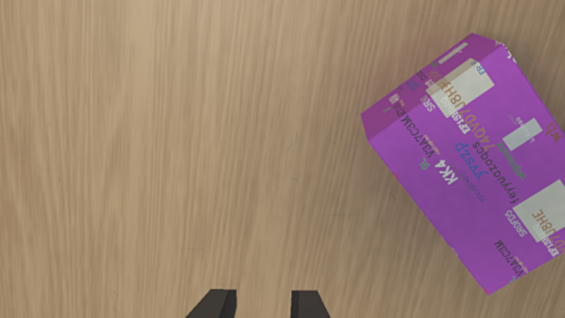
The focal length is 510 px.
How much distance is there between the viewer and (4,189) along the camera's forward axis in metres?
0.328

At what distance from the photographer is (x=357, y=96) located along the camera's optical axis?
0.291m

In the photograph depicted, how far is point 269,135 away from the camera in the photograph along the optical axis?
0.994 ft

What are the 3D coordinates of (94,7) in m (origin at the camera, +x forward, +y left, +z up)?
(0.286, 0.105, 0.084)

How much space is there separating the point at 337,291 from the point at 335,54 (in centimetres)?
15.3

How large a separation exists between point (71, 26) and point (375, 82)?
0.175m

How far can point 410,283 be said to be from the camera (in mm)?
328

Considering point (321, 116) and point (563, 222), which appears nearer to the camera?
point (563, 222)

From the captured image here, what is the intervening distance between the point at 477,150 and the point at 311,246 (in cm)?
12.6

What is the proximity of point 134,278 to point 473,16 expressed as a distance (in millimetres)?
263

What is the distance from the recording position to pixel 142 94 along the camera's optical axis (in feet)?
0.987

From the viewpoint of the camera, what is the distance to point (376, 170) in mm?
305

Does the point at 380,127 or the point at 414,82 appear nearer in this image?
the point at 380,127

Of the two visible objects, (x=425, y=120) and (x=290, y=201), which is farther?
(x=290, y=201)

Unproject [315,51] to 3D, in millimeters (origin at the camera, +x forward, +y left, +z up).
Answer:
(285, -18, 59)

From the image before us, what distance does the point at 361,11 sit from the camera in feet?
0.905

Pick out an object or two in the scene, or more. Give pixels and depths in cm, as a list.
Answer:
- box (478, 159): 24.2 cm

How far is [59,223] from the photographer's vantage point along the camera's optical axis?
1.095ft
